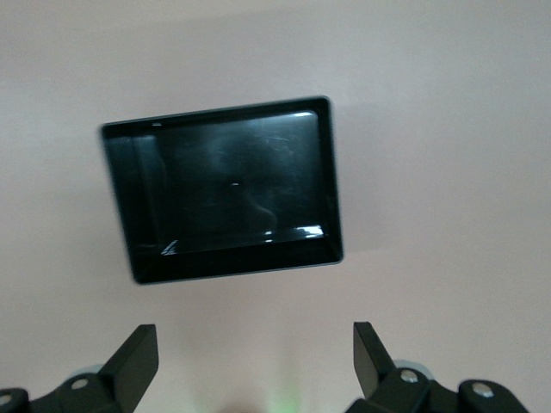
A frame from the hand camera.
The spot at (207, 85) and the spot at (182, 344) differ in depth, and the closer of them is the spot at (207, 85).
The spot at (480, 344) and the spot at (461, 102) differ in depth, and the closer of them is the spot at (461, 102).
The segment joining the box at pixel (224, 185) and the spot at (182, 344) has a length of 0.325 metres.
